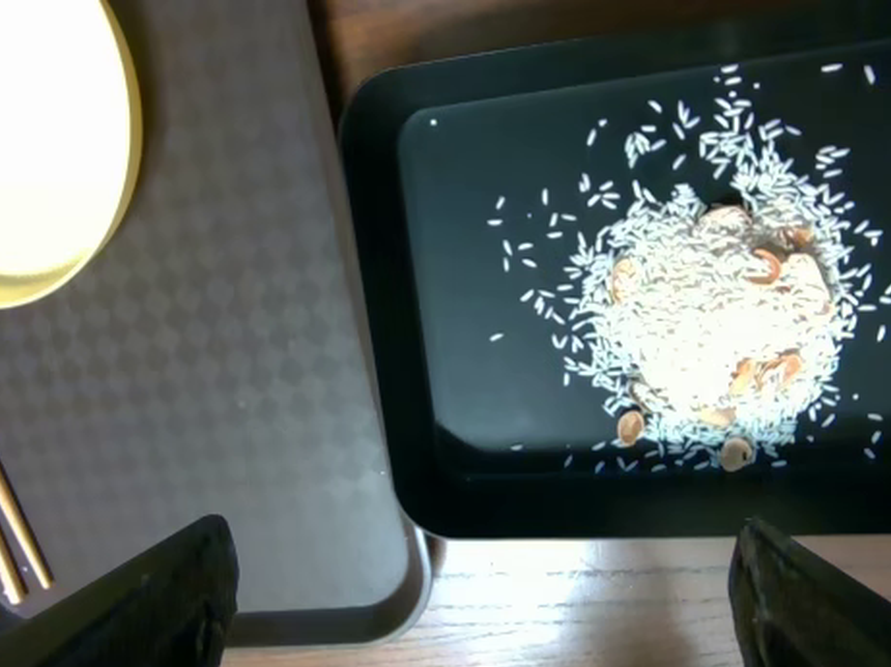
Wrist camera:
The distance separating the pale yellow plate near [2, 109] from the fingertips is 32.3 centimeters.
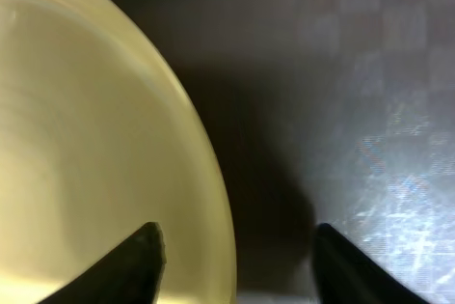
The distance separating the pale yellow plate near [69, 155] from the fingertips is 6.2 centimeters.
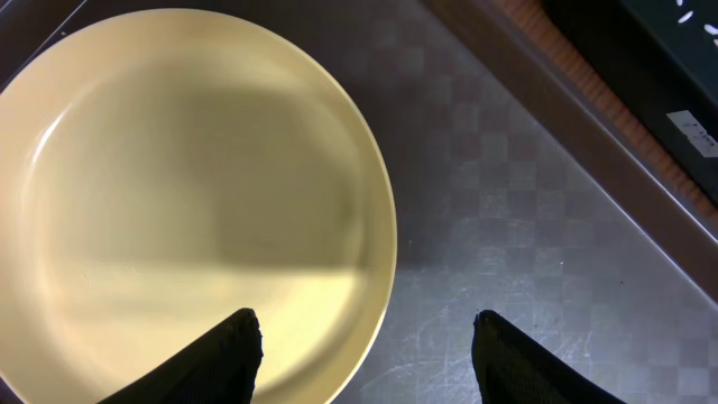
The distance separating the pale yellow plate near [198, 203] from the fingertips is 11.2 centimeters.
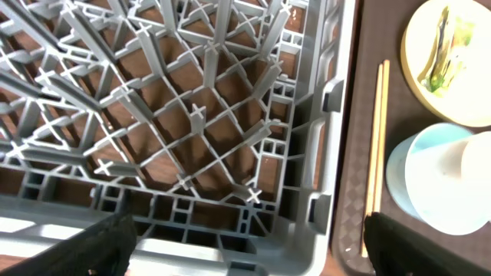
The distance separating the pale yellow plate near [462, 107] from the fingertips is 38.9 centimeters.
